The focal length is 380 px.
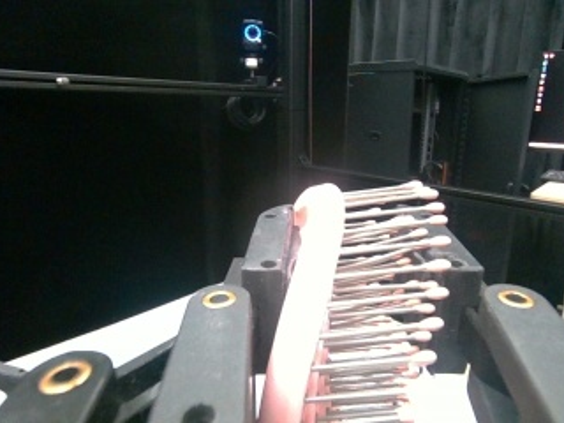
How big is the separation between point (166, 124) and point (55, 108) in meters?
0.305

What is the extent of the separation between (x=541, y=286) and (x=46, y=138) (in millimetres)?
2068

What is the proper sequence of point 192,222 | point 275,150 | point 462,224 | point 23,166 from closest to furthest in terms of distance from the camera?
point 23,166 < point 192,222 < point 275,150 < point 462,224

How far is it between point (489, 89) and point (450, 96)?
230 mm

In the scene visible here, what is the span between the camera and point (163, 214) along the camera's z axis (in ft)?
4.285

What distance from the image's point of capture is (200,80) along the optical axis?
1283 mm

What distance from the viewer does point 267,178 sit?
60.65 inches

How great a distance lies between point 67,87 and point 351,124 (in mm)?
1030

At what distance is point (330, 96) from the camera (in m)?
1.494

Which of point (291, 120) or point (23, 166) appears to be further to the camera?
point (291, 120)

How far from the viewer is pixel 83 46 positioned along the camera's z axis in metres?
1.058

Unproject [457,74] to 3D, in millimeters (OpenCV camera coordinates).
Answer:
(769, -599, 1619)

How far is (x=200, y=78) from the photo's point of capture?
4.206 feet

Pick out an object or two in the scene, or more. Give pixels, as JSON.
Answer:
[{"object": "pink brush", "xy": [309, 291]}]

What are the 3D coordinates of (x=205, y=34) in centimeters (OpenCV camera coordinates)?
(-24.7, -57.6, 126.2)

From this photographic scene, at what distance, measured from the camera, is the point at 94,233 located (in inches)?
46.48

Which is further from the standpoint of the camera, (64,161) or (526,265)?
(526,265)

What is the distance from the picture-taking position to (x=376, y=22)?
6.862 feet
